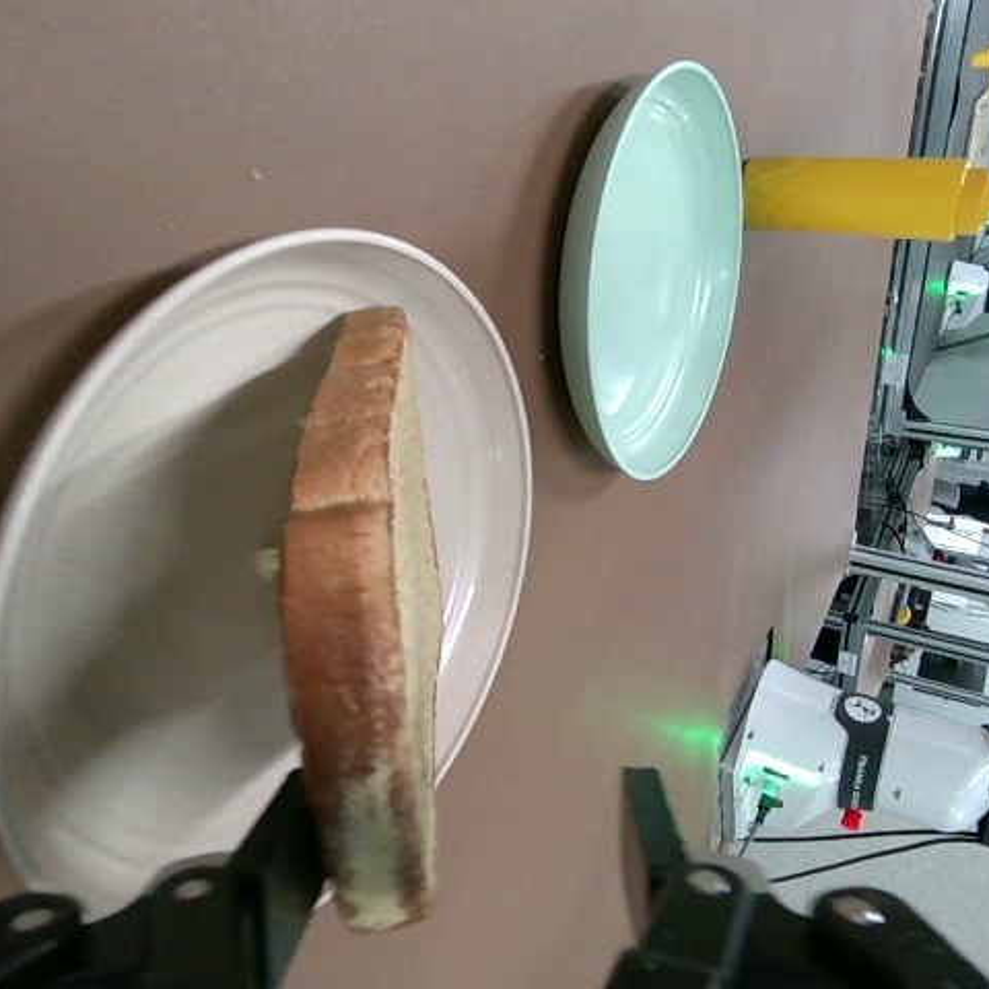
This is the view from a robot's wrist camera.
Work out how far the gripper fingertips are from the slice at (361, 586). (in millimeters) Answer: 69 millimeters
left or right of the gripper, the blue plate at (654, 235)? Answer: right
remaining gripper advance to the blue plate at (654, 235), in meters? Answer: 0.28 meters
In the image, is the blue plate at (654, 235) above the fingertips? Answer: yes
